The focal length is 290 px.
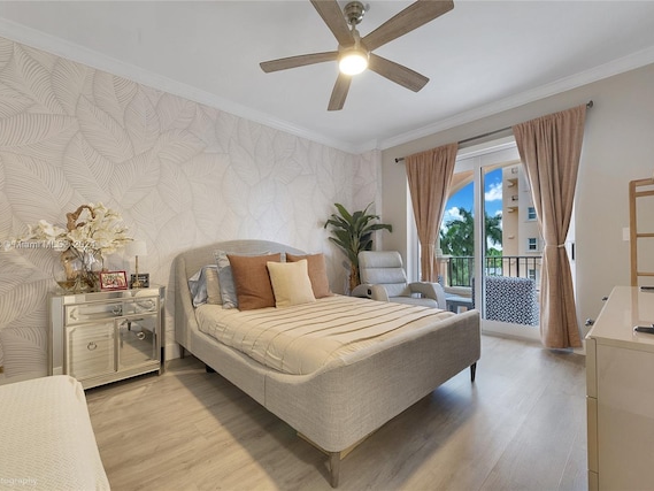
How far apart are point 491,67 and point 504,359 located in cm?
260

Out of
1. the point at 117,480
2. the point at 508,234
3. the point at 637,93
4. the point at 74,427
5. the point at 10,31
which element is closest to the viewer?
the point at 74,427

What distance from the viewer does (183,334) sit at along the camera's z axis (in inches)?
99.9

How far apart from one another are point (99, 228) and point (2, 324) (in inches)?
36.3

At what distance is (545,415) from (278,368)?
1.66 m

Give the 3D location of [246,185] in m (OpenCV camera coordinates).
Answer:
(-0.92, -0.68, 3.26)

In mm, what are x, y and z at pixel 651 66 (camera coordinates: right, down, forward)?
(2623, -1456, 2470)

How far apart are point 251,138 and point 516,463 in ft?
11.3

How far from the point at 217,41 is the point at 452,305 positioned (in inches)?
152

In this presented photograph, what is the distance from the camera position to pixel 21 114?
6.64 ft

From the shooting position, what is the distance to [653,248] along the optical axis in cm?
242

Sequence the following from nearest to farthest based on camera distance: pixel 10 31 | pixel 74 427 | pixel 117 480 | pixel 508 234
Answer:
pixel 74 427, pixel 117 480, pixel 10 31, pixel 508 234

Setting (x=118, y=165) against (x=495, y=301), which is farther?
(x=495, y=301)

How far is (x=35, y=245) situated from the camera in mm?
2070

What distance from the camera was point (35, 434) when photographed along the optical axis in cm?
68

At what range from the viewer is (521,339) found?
327 centimetres

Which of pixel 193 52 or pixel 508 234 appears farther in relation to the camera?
pixel 508 234

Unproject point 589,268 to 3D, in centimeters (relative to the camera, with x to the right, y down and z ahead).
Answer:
(241, 21, 278)

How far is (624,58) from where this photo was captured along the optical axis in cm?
253

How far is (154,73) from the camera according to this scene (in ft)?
8.40

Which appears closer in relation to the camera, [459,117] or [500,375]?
[500,375]

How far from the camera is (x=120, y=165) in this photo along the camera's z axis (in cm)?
244

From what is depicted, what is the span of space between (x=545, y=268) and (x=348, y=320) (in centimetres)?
221
